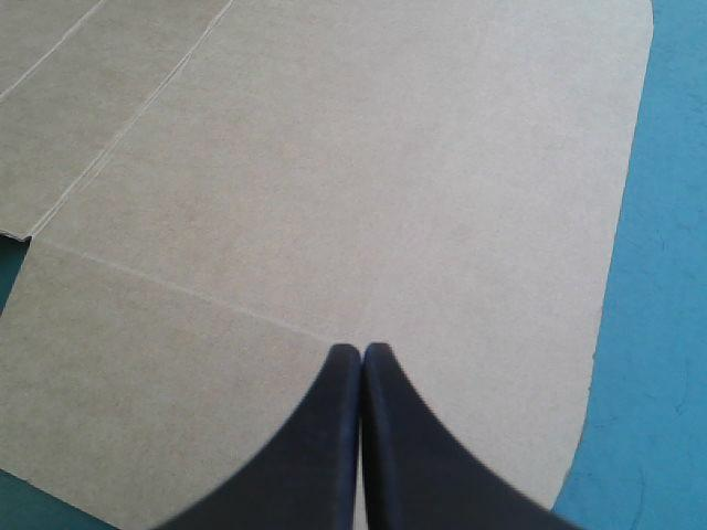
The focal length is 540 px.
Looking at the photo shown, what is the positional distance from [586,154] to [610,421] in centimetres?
15.0

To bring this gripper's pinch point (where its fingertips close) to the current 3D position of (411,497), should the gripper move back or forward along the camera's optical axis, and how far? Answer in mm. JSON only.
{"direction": "back", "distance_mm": 57}

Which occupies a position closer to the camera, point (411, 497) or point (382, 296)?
point (411, 497)

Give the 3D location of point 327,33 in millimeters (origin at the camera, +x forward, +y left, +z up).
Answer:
(376, 17, 141)

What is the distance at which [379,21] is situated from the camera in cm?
38.4

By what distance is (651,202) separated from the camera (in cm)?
28.9

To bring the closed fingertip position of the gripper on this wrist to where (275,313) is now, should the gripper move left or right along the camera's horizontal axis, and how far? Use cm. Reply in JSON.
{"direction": "left", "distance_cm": 3.8}

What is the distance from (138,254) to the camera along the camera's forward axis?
0.279 meters

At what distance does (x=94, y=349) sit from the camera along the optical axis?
0.251 metres

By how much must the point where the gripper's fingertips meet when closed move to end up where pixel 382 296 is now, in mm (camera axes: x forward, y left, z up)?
(140, -13, 4)

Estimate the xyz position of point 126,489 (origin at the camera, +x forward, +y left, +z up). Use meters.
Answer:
(0.217, 0.089, -0.099)

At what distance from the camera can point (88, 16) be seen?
0.392 meters

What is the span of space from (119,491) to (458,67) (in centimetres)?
29.8

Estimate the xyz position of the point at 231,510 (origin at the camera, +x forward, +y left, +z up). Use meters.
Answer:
(0.062, 0.014, -0.031)

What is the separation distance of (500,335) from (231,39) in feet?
0.872

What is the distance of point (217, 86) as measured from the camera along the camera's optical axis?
34.8 centimetres

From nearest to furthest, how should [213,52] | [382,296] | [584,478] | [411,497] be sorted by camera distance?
[411,497] < [584,478] < [382,296] < [213,52]

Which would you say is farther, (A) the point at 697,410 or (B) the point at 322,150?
(B) the point at 322,150

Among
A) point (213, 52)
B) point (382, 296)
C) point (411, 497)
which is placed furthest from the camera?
point (213, 52)

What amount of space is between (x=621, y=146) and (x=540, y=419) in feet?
0.554

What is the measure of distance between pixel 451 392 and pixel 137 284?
15.8 centimetres

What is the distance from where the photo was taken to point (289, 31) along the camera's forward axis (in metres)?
0.378

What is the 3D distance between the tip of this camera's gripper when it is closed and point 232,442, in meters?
0.127

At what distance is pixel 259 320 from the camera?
0.842 feet

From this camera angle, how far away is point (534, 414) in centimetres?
23.0

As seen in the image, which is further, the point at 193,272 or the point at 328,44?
the point at 328,44

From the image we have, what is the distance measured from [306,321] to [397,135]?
129mm
